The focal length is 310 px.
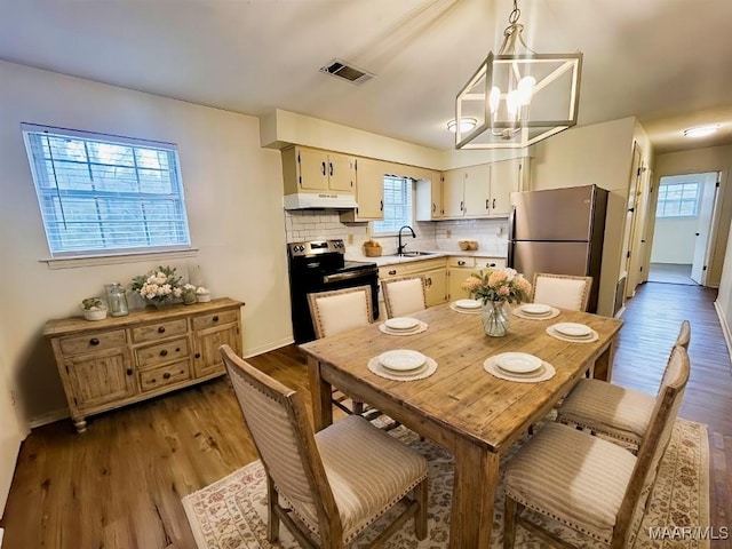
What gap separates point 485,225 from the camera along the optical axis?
4.84 meters

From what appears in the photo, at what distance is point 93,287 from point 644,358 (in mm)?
4796

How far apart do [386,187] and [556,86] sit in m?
2.47

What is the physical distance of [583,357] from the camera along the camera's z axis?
4.49 feet

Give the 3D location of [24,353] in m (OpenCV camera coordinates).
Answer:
(-2.34, 0.54, 2.13)

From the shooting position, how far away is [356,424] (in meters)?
1.39

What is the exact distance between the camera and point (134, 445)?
77.5 inches

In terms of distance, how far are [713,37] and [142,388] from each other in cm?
441

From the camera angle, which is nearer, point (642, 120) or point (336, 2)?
point (336, 2)

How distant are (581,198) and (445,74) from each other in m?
1.98

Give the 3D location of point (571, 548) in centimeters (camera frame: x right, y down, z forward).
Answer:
(68, 91, 104)

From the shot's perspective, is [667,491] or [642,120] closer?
[667,491]

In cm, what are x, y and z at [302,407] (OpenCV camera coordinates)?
(-16, 34, 80)

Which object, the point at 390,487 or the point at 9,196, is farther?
the point at 9,196

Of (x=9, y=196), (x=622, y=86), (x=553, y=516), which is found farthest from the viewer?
(x=622, y=86)

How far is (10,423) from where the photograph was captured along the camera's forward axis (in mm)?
1870

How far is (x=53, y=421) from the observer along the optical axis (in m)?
2.24

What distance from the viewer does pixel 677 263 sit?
339 inches

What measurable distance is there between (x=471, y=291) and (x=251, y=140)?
264cm

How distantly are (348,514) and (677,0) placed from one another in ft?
8.99

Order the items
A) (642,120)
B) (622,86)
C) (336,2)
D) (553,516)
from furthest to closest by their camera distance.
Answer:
(642,120) → (622,86) → (336,2) → (553,516)

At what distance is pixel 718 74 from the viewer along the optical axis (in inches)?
94.7

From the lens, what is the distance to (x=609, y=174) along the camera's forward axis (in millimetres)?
3562
